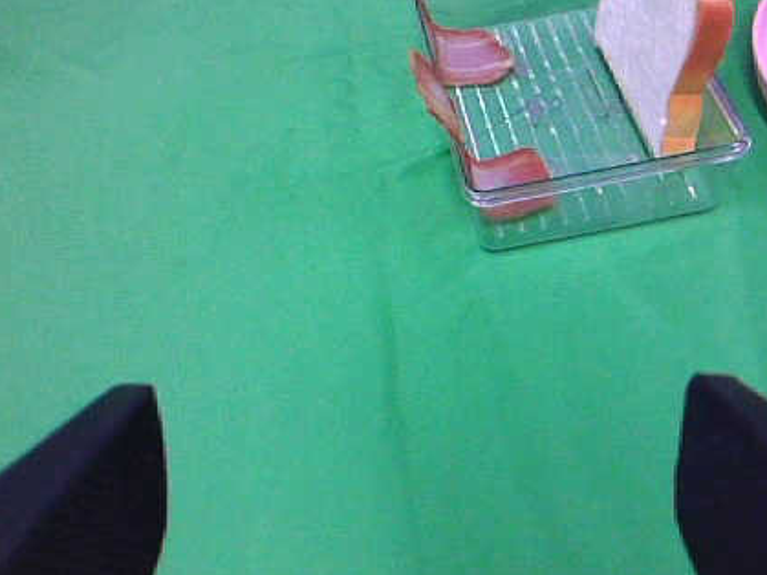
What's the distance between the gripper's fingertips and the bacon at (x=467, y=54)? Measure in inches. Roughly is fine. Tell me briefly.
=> Something like 17 inches.
